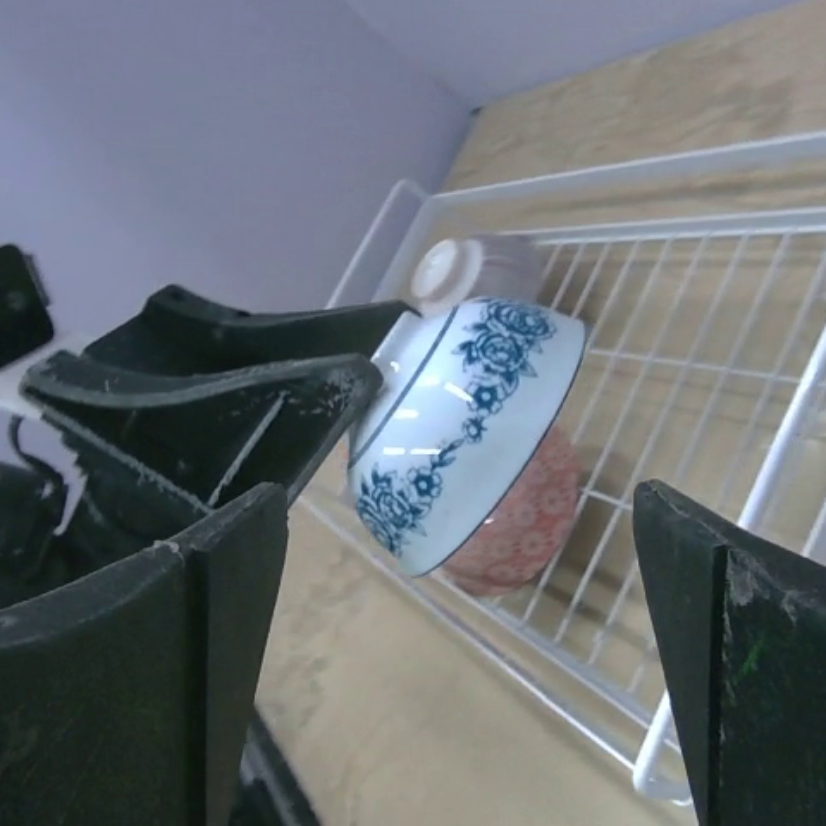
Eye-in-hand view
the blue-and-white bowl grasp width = 5.4 cm
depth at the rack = 37.5 cm
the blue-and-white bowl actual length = 9.4 cm
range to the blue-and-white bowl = 21.4 cm
